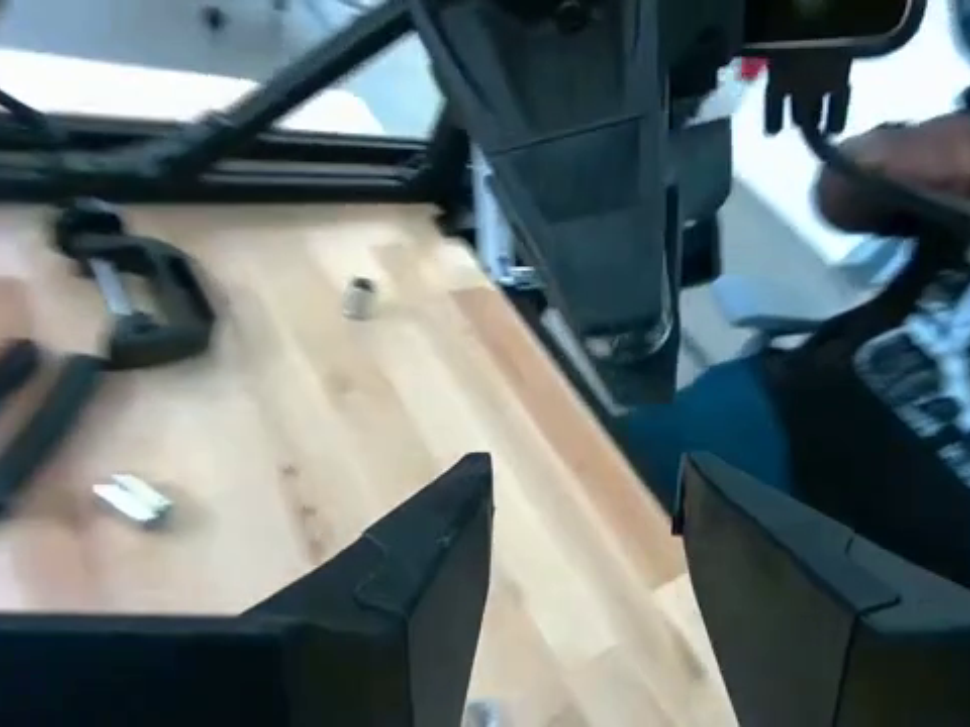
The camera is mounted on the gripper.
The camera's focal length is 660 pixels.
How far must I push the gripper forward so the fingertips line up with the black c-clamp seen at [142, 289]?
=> 0.269 m.
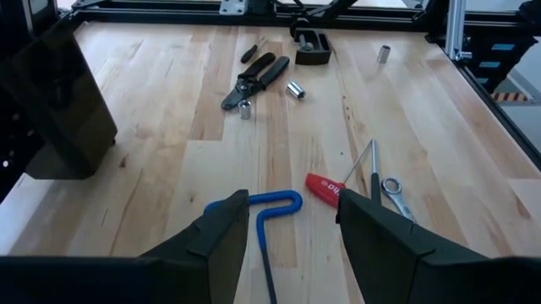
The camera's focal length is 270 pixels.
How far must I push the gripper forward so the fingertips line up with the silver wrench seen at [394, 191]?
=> 0.183 m.
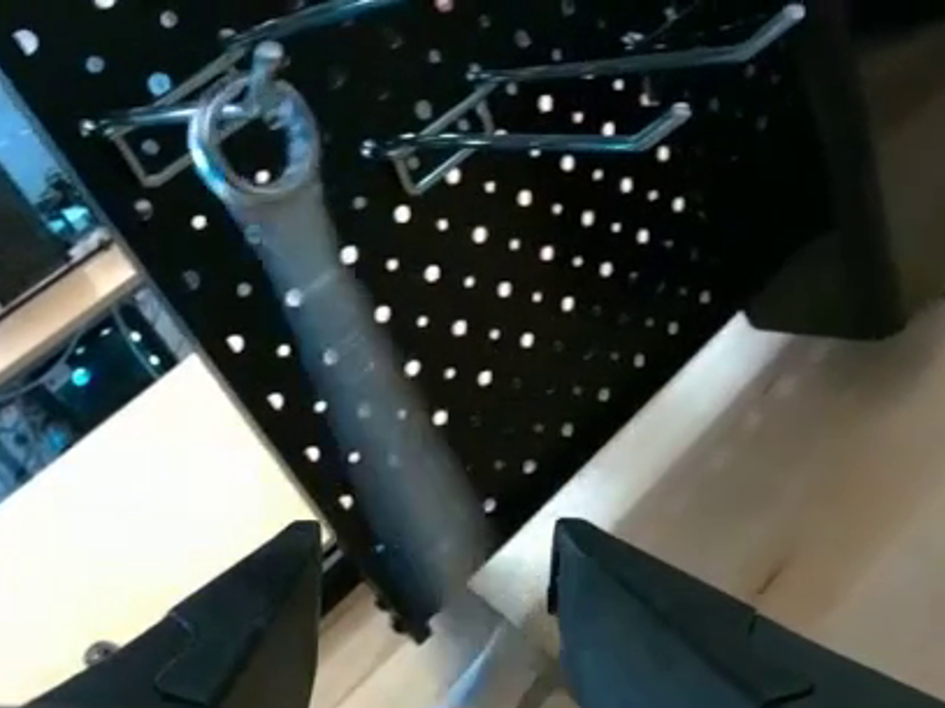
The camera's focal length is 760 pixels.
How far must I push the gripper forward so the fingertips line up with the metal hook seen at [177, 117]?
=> 0.125 m.
